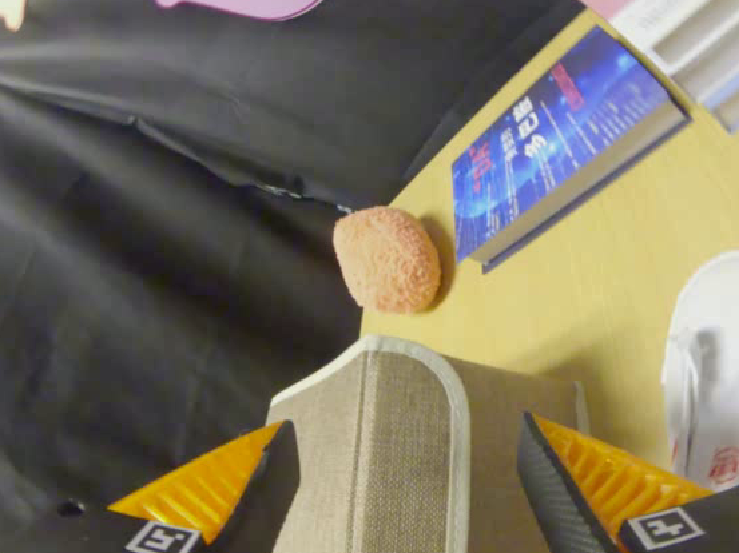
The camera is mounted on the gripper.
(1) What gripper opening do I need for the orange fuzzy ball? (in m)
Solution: 0.117 m wide.
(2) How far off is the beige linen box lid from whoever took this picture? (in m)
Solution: I'd estimate 0.163 m.
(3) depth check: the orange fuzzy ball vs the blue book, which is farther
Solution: The farther one is the orange fuzzy ball.
